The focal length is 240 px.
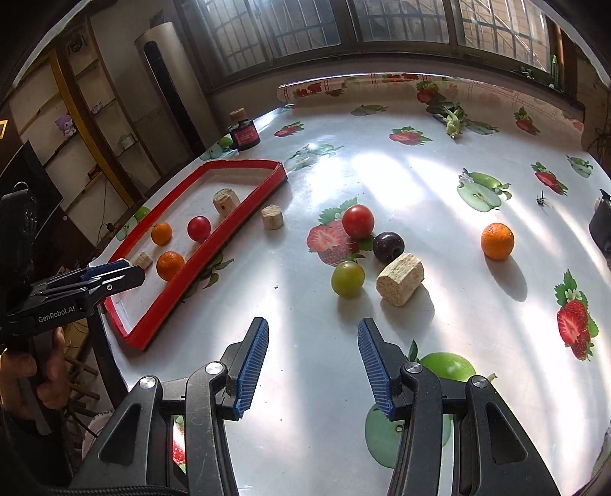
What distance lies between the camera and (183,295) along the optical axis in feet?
0.771

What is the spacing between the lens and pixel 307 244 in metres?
0.237

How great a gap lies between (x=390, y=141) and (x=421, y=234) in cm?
21.9

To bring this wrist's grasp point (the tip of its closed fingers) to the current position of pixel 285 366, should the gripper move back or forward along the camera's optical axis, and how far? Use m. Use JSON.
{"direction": "forward", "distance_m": 0.036}

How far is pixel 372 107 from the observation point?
47.2 centimetres

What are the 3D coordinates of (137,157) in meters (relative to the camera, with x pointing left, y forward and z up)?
(1.495, 1.453, 0.905)

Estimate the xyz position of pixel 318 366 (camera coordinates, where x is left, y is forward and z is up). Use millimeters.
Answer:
(-5, 160, -76)

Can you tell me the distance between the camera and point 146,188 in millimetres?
1657

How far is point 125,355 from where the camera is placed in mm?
195

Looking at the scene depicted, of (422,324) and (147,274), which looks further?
(147,274)

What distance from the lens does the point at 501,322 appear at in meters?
0.138

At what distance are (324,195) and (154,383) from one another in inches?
10.27

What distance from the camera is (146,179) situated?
1.615 m

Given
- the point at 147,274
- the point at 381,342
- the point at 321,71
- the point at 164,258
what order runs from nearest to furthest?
1. the point at 381,342
2. the point at 164,258
3. the point at 147,274
4. the point at 321,71

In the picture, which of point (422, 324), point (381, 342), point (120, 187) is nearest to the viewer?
point (381, 342)

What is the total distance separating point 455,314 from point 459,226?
0.326ft

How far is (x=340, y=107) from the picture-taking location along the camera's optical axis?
0.520 metres

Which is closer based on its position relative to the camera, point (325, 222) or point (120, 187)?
point (325, 222)

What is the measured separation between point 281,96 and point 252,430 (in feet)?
2.358

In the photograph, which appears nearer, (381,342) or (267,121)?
(381,342)

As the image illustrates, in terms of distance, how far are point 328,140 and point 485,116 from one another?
0.392 m

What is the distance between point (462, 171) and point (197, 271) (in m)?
0.356

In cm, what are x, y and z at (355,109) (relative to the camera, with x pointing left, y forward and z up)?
(-10.9, 48.6, 38.1)

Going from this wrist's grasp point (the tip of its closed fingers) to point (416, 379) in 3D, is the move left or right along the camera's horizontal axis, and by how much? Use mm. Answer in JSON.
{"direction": "right", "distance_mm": 36}

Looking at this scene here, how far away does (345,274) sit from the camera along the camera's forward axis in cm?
17.8

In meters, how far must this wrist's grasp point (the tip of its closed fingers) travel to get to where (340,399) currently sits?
0.061

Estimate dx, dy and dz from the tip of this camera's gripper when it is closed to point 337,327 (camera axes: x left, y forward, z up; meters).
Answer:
(-0.019, 0.046, -0.013)
